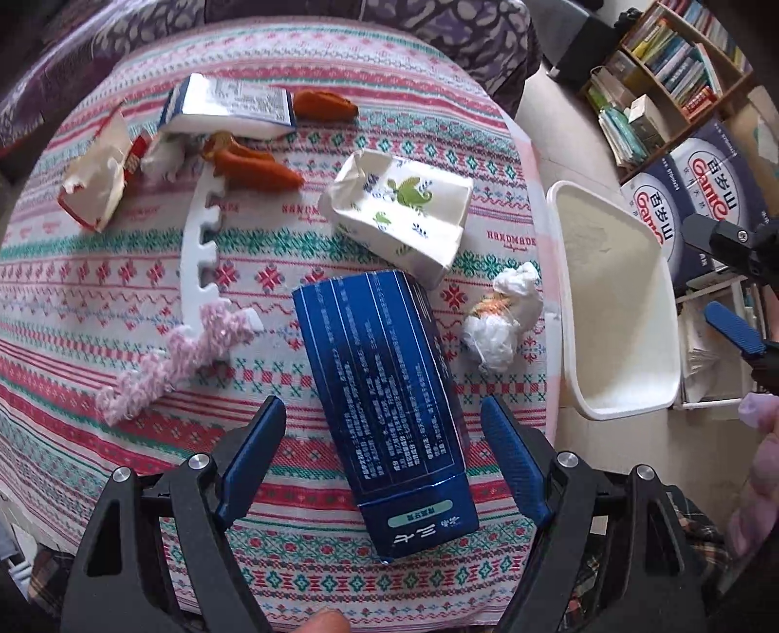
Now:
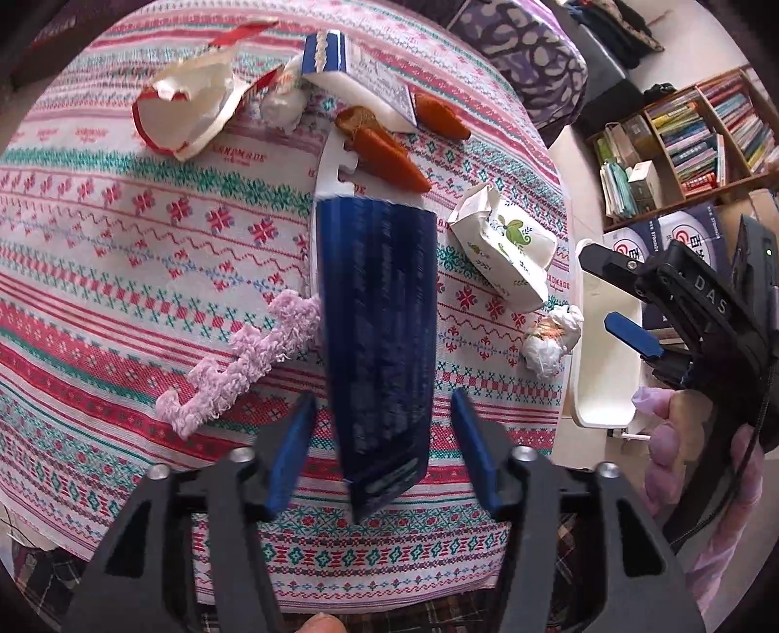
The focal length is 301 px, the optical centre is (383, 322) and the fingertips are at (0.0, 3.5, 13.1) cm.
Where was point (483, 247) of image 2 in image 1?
[345, 222]
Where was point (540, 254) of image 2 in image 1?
[450, 209]
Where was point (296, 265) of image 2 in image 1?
[178, 296]
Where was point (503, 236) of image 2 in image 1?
[392, 202]
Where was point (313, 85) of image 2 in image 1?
[177, 132]
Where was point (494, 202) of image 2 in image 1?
[378, 168]
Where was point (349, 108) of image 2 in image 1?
[209, 138]
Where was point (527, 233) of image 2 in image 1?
[426, 188]
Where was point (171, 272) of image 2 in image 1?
[101, 322]
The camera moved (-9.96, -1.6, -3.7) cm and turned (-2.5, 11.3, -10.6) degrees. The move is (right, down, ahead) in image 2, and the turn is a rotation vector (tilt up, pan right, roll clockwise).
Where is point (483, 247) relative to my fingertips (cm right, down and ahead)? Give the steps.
In image 1: (345, 222)
Lens distortion: small
Corrected for the turn = (345, 222) rotated by (2.5, -11.3, 10.6) degrees = (303, 192)
Shift in x = 303 - 483 = -180 px
Pixels from centre = 303 - 383 = -80 px
Depth = (focal length · move right - pixels from centre · move ahead) / shift = (301 · (-9.96) - (-80) · (-3.7)) / (-180) = (-2997.96 - 296) / (-180) = -3293.96 / (-180) = 18.3 cm
Right of the camera ≈ 6.4 cm
Down from the camera ≈ -4.9 cm
Offset = (right, down, depth) - fingertips = (6.4, -4.9, 18.3) - (0.0, 3.5, 13.1) = (6.4, -8.4, 5.2) cm
Between the fingers? no
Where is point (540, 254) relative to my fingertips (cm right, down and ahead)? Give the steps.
In image 1: (450, 209)
Lens distortion: too large to triangulate
Depth by eye ≈ 19.8 cm
Right of the camera ≈ 11.7 cm
Down from the camera ≈ -5.0 cm
Offset = (right, down, depth) - fingertips = (11.7, -5.0, 19.8) - (0.0, 3.5, 13.1) = (11.7, -8.5, 6.7) cm
Between the fingers? no
